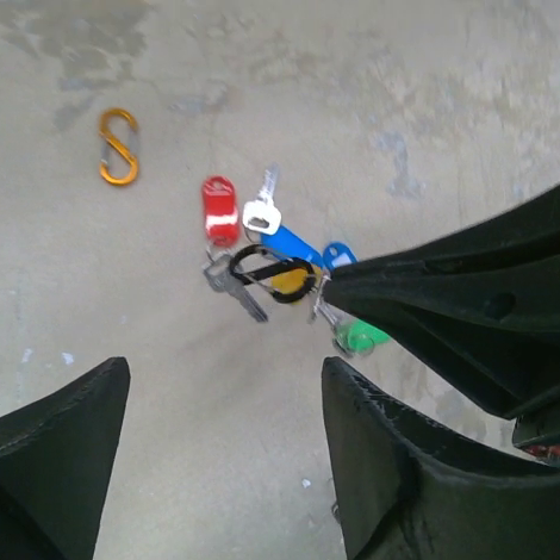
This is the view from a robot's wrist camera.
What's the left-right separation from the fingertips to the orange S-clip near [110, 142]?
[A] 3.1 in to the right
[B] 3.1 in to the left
B

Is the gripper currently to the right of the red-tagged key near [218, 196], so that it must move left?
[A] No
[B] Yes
B

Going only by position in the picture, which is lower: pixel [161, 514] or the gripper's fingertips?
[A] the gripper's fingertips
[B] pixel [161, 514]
B

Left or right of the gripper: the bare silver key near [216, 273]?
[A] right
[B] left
B

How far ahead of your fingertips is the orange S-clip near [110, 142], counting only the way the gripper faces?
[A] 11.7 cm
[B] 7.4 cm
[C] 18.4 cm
C

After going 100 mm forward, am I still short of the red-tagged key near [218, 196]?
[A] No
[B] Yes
B

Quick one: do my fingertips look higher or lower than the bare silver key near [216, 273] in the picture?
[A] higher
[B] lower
B

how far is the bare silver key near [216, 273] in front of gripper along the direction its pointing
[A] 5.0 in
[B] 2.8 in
A

